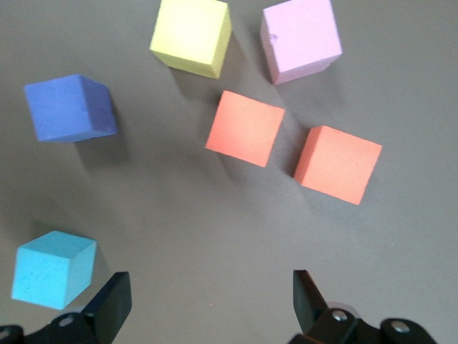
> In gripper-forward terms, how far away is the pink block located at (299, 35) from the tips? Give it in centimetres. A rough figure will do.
About 11 cm, forward only.
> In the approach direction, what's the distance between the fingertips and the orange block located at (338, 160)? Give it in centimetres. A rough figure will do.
Around 11 cm to go.
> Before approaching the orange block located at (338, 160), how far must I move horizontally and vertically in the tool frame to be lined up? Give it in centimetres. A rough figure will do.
Go 12 cm to the right and 6 cm up.
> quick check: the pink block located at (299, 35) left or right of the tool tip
Hmm, right.
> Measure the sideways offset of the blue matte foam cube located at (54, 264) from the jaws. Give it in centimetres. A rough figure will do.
18 cm to the left, more or less.
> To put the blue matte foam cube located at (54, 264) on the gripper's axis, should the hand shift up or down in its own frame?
Shift down.
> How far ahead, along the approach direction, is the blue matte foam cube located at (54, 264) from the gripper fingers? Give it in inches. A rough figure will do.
Around 5 in forward.
